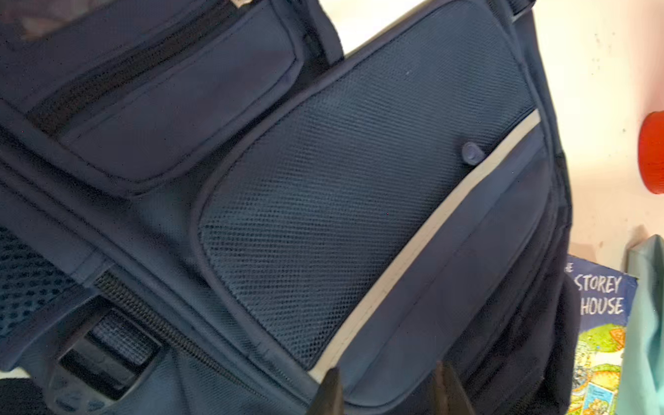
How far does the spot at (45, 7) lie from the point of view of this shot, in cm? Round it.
13 centimetres.
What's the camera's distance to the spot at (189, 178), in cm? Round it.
14 centimetres.
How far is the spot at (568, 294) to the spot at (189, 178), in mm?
239 millimetres.
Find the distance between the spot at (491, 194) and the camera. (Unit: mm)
199 millimetres.
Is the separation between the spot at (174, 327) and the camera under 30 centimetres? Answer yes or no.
Yes.
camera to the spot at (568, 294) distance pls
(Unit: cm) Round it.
21 centimetres.
